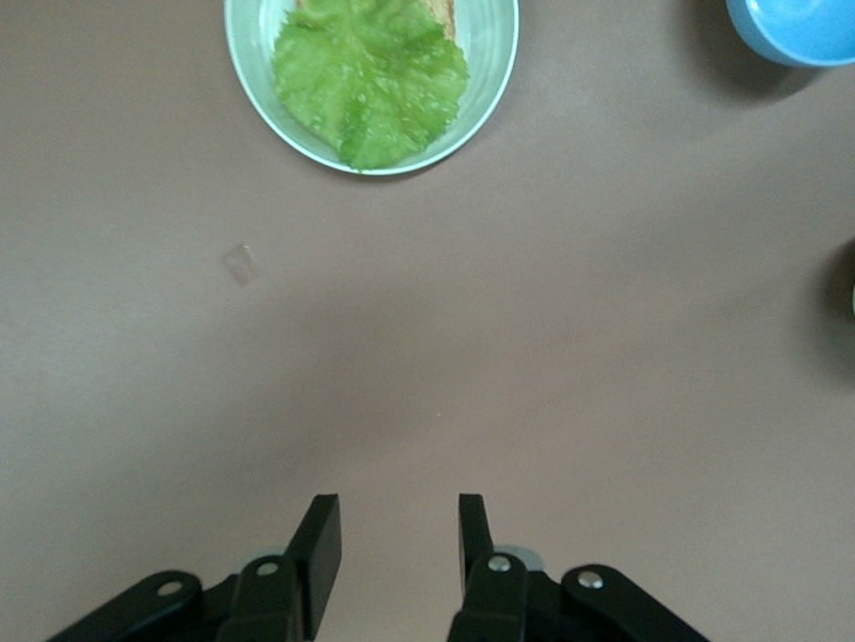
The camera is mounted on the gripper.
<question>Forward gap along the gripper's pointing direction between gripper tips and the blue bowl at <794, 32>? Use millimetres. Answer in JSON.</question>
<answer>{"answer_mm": 227}</answer>
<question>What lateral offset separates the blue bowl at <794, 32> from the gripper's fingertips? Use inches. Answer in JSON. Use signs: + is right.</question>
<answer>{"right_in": 10.6}</answer>
